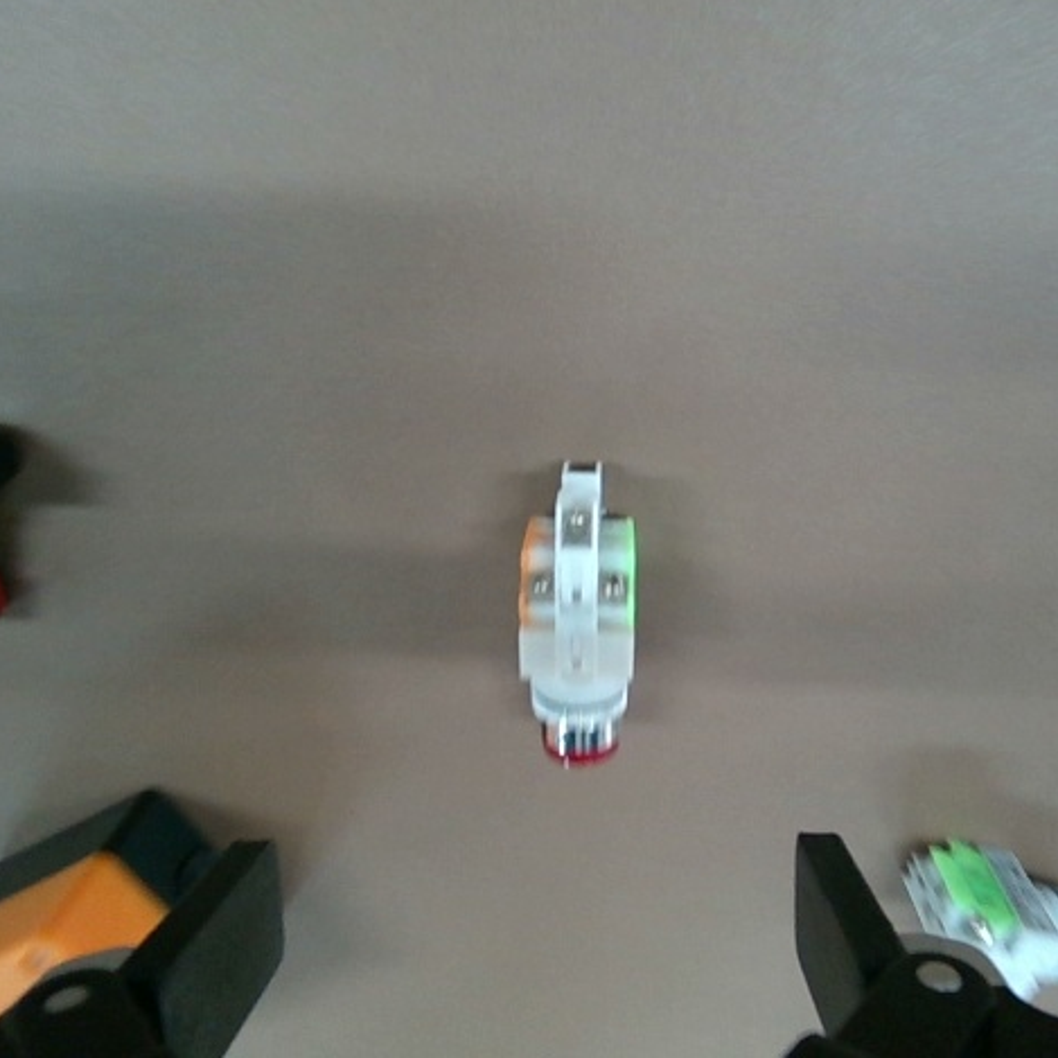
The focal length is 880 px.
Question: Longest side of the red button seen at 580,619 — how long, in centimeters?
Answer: Approximately 8.5 centimeters.

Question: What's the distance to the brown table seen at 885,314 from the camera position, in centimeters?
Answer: Approximately 22.6 centimeters.

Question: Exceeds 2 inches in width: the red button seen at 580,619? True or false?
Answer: False.

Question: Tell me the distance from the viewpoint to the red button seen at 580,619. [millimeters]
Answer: Approximately 223 millimeters.

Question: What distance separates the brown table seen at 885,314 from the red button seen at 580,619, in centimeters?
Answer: Approximately 11.1 centimeters.

